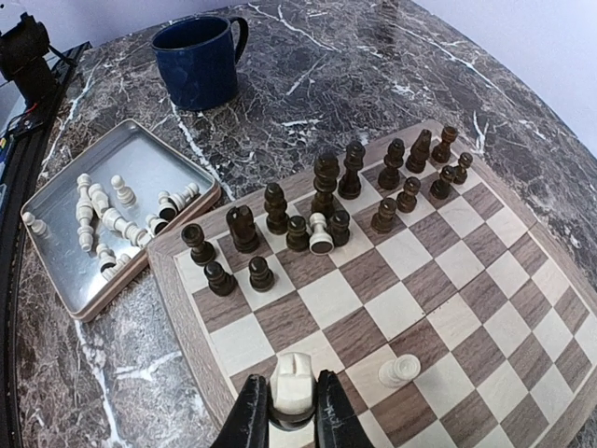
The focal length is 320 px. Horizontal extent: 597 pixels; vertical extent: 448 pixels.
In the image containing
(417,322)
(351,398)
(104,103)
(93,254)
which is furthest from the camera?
(104,103)

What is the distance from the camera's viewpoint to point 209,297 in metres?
0.198

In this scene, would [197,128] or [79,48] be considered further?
[79,48]

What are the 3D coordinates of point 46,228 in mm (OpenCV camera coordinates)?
(-248, 4, 260)

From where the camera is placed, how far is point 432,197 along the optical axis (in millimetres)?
234

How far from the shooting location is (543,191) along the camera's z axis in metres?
0.265

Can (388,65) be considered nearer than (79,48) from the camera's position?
Yes

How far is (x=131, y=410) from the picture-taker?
178 mm

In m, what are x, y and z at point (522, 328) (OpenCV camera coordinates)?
(0.159, 0.071, 0.171)

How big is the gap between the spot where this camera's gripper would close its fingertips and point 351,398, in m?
0.087

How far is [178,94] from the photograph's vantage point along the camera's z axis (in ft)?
1.046

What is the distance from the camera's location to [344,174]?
0.814 feet

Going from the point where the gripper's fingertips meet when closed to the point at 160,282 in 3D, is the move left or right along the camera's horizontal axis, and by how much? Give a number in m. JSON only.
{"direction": "left", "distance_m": 0.089}

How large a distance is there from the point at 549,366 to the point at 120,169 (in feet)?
1.343

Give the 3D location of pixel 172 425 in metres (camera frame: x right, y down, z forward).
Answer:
(-0.078, 0.133, 0.174)

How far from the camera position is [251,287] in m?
0.200

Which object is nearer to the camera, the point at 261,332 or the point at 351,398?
the point at 351,398

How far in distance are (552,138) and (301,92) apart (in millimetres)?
335

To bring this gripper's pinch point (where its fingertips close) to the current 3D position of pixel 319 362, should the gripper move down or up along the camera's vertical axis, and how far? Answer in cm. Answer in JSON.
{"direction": "down", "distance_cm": 2.8}

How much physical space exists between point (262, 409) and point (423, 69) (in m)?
0.449

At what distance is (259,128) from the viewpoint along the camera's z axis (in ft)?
1.042

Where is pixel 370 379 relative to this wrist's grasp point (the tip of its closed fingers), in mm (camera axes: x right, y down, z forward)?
(46, 37, 72)

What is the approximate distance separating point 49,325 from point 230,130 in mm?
256

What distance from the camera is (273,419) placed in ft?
0.221

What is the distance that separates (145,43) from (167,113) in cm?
25.4

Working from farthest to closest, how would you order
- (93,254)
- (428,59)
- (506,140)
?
(428,59), (506,140), (93,254)

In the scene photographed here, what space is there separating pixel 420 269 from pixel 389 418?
0.324 ft
